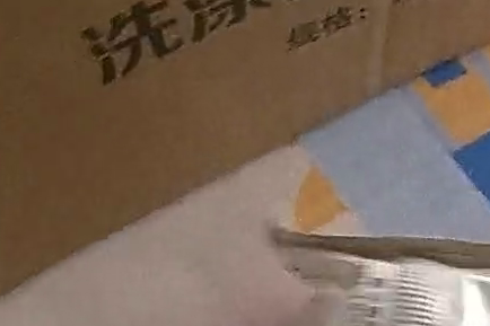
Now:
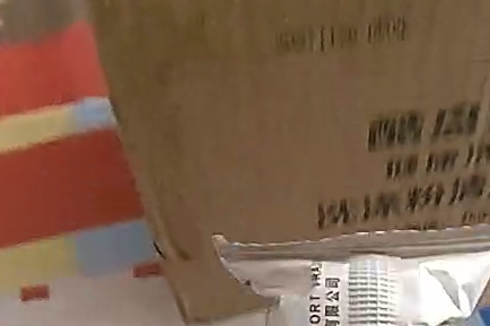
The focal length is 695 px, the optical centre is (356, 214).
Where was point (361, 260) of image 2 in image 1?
moved
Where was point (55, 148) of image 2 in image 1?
out of view
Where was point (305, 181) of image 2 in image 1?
out of view
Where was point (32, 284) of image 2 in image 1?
out of view
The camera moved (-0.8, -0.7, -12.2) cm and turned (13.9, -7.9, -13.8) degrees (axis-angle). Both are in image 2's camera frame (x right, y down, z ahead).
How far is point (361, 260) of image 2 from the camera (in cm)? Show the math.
Same point in image 1: it moved, so can't triangulate
Estimated depth ≈ 11.3 cm
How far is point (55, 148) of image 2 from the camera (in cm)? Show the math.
Same point in image 1: out of view, so can't triangulate
Estimated depth ≈ 31.8 cm
